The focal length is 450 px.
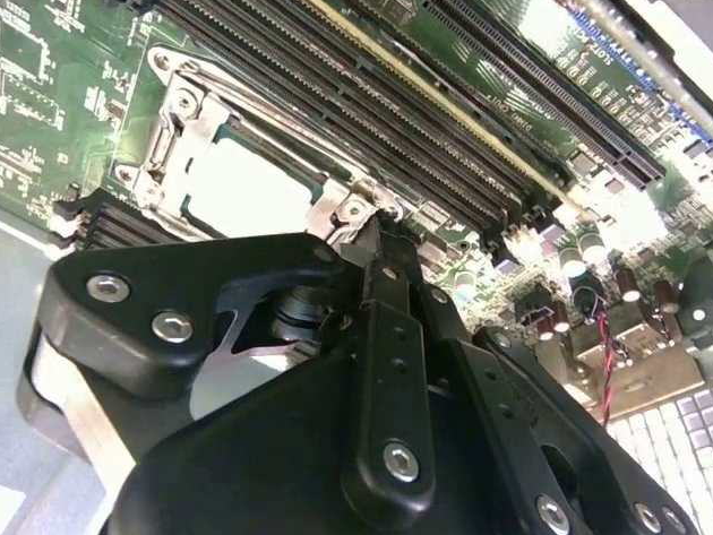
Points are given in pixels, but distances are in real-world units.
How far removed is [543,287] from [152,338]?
0.522 feet

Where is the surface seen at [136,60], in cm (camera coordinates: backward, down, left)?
(-14.8, -6.9, 7.4)

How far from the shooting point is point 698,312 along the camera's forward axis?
0.533ft

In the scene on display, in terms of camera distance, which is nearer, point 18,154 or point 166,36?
point 166,36

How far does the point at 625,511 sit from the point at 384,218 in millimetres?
113

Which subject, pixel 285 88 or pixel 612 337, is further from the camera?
pixel 612 337

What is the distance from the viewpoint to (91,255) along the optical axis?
74mm

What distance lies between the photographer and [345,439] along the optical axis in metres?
0.068

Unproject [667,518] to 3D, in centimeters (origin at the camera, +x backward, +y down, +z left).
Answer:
(-7.8, 4.4, -5.4)

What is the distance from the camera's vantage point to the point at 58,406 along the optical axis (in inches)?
2.95

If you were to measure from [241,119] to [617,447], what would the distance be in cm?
14.1

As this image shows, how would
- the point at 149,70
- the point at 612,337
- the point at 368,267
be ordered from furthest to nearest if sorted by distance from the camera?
the point at 612,337 > the point at 149,70 > the point at 368,267

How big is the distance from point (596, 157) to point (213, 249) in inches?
4.84

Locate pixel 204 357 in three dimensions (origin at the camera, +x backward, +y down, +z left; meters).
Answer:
(-0.070, 0.014, 0.024)

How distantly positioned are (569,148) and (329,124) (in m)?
0.079

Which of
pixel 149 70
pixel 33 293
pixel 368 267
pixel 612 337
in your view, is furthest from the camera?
pixel 33 293

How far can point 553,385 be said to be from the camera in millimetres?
107

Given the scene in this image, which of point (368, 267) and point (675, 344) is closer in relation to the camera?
point (368, 267)

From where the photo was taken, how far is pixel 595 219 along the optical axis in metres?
0.160

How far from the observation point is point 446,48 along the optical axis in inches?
5.11

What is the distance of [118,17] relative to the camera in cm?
14.0

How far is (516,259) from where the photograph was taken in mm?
156

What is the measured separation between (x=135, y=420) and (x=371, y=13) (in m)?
0.119
